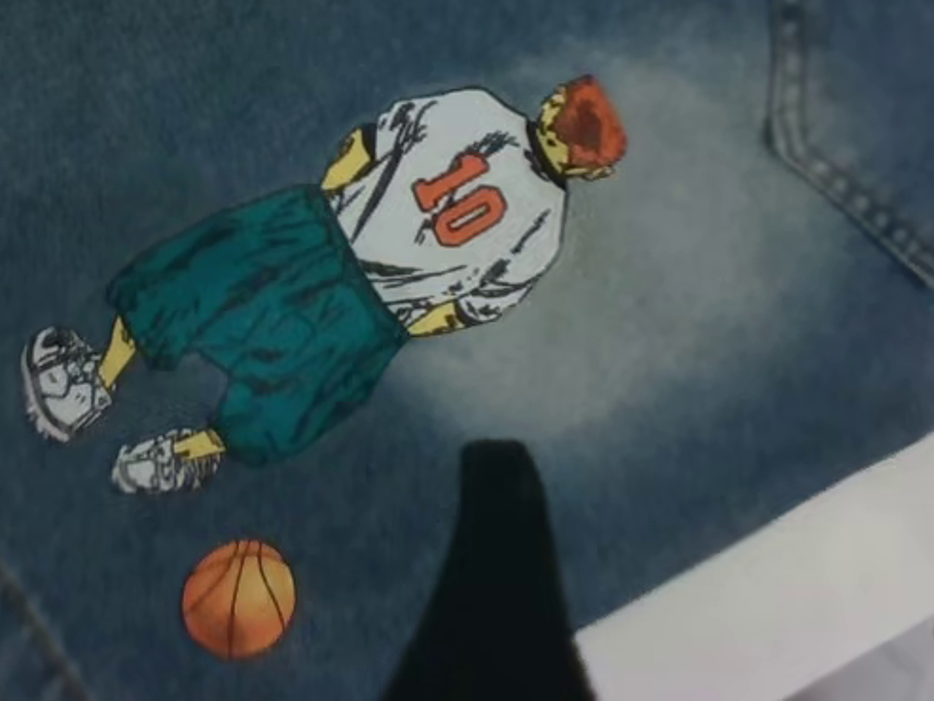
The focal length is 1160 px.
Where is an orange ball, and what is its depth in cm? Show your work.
Pixel: (237, 597)
Opposite edges: (239, 540), (239, 658)
Span in pixels = 658 − 540 = 118 px
Physical span ≈ 2.6 cm
Distance from the camera = focal length × physical span ÷ span in pixels = 1160 × 2.6 ÷ 118 = 25.6 cm
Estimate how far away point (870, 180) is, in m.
0.282
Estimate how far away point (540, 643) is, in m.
0.087
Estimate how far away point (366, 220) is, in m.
0.270
